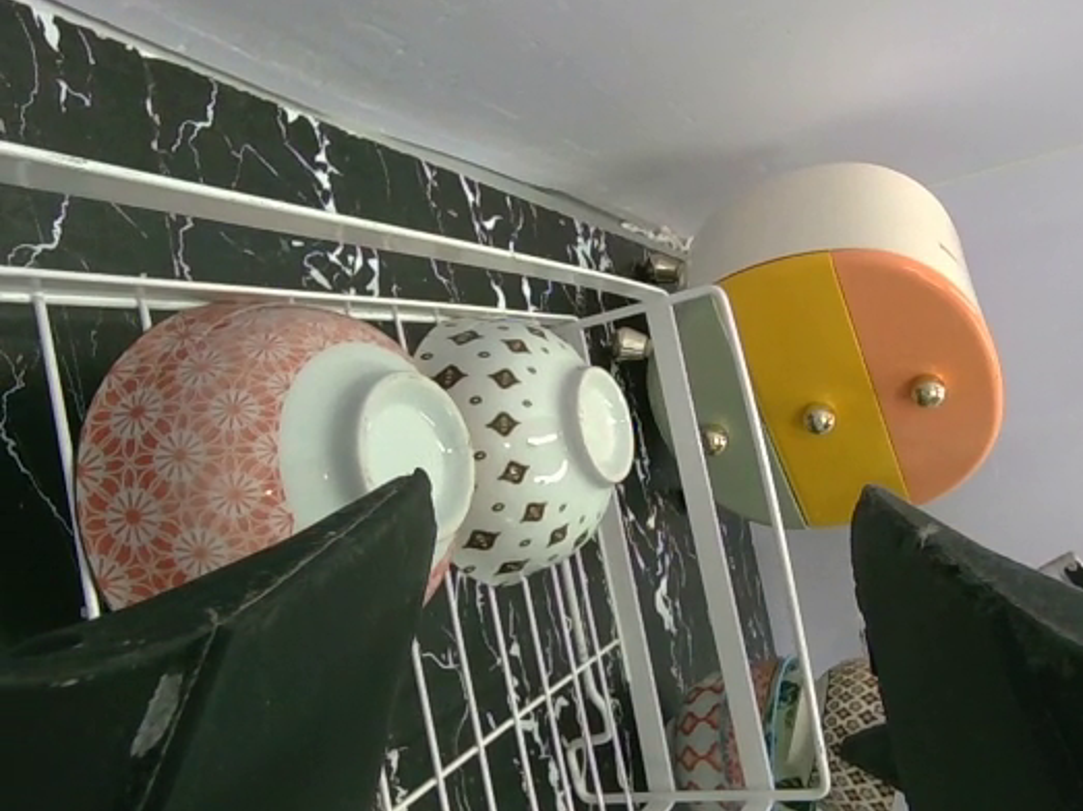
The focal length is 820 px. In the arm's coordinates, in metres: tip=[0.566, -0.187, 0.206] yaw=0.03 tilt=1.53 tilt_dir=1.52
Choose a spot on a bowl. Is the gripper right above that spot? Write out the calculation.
Bowl: at (245, 418)
Where the gripper would land: (16, 628)
Error right in the image ~ -0.013 m (measured in the arm's xy plane; from this camera angle, the point appears right of the landing spot)
Error up in the image ~ 0.036 m
Image right, in the arm's axes = (cos(yaw), sin(yaw)) = (cos(0.03), sin(0.03)) = (1.000, 0.030)
Image up, in the arm's axes = (-sin(yaw), cos(yaw)) = (-0.030, 1.000)
Move = error right * image right + error up * image up = -0.013 * (1.000, 0.030) + 0.036 * (-0.030, 1.000) = (-0.014, 0.036) m
New position = tip + move = (0.566, -0.187) + (-0.014, 0.036) = (0.552, -0.151) m
Distance to move = sqrt((-0.014)**2 + 0.036**2) = 0.039 m
Lined up (within 0.02 m)? 0.039 >= 0.02, so no
